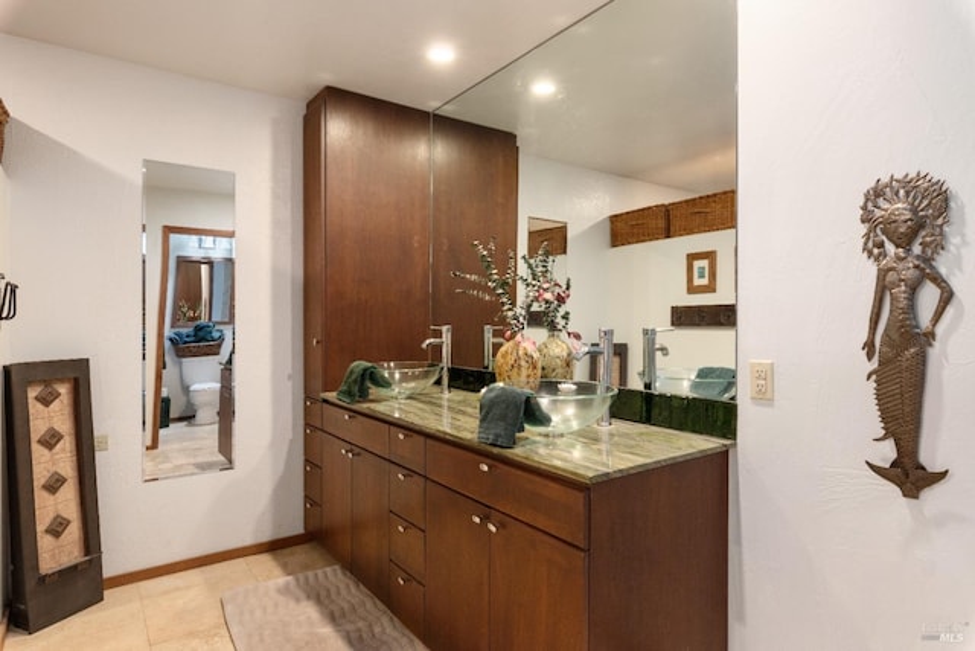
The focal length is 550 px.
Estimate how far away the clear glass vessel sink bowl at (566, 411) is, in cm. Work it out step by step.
Opposite edges: (534, 393), (616, 395)
Actual size ≈ 27.0 cm
Size in pixels = √((616 - 534)² + (395 - 393)²) = 82 px
Distance from the camera = focal length × actual size / size in pixels = 550 × 27.0 / 82 = 181.1 cm
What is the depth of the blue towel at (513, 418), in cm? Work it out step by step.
Opposite edges: (478, 418), (551, 418)
Actual size ≈ 23.7 cm
Size in pixels = 551 - 478 = 73 px
Distance from the camera = focal length × actual size / size in pixels = 550 × 23.7 / 73 = 178.6 cm
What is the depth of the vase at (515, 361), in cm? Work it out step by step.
Opposite edges: (519, 333), (519, 388)
Actual size ≈ 23.0 cm
Size in pixels = 388 - 333 = 55 px
Distance from the camera = focal length × actual size / size in pixels = 550 × 23.0 / 55 = 230.0 cm
